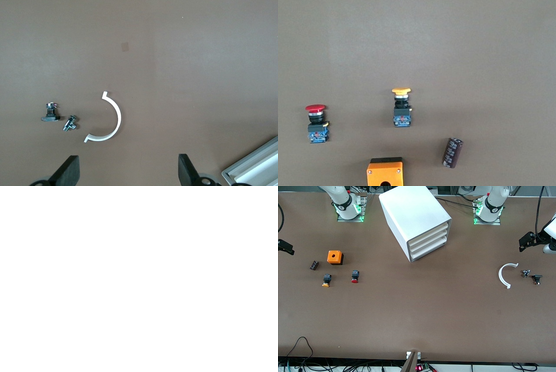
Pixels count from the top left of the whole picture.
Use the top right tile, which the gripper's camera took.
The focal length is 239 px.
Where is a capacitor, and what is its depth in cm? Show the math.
Location: (454, 152)
Edges: (447, 167), (456, 138)
Span in pixels = √((456 - 447)² + (167 - 138)²) = 30 px
True span ≈ 6.7 cm
Distance = focal length · true span / span in pixels = 239 · 6.7 / 30 = 53.4 cm
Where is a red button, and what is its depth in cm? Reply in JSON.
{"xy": [316, 123], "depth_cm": 49.7}
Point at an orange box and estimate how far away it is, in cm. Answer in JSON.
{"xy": [385, 183], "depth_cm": 50.4}
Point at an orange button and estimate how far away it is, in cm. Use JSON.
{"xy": [402, 107], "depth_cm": 49.7}
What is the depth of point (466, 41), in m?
0.494
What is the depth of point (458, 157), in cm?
51.6
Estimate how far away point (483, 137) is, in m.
0.536
